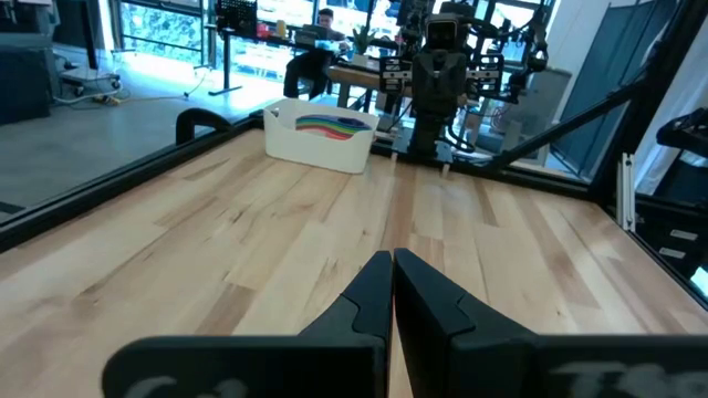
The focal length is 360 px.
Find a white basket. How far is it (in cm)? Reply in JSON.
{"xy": [301, 147], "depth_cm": 62.9}
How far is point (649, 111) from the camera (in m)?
0.644
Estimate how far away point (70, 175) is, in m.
2.145
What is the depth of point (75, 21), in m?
3.734
